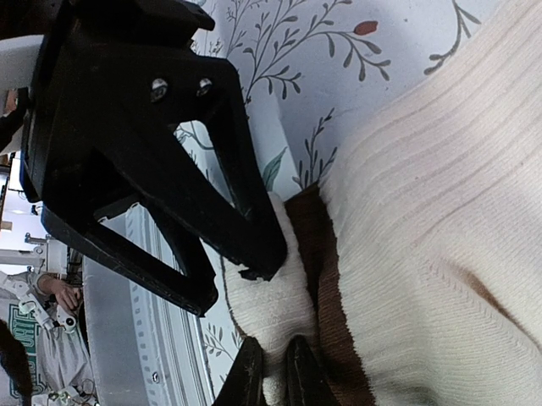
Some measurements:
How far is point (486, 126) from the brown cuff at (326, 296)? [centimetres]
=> ~7.0 cm.
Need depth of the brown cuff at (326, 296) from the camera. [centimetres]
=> ~8.5 cm.
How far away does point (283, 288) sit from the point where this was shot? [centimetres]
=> ~8.9 cm.
